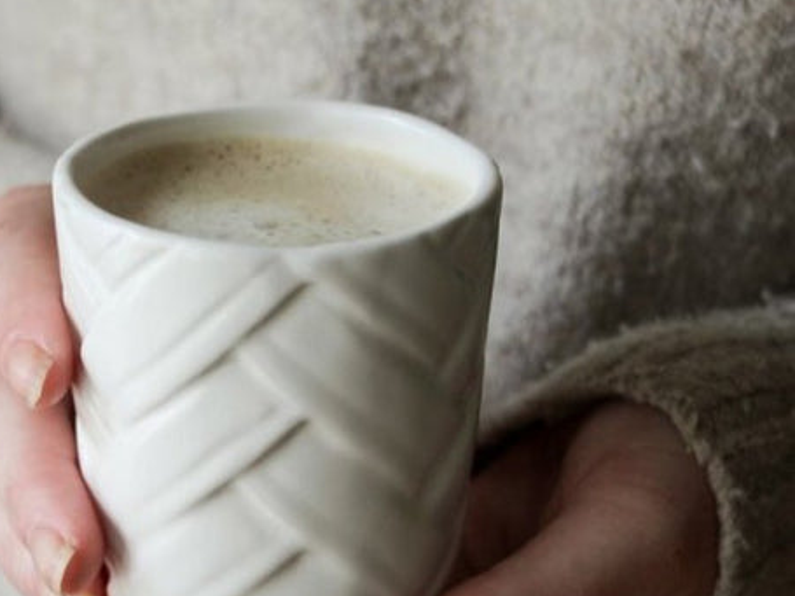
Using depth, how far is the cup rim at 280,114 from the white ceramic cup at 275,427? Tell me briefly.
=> approx 0.074 m
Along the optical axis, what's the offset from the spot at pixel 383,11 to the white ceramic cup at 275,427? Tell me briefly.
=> -0.135 m.
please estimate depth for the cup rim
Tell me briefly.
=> Around 0.411 m.
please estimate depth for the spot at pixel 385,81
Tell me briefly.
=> Looks like 0.511 m.
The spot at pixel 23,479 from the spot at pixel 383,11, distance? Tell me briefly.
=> It's about 0.162 m.
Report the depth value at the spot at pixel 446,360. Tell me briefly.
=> Around 0.378 m.
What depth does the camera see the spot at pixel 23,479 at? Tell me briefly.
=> The depth is 0.409 m.
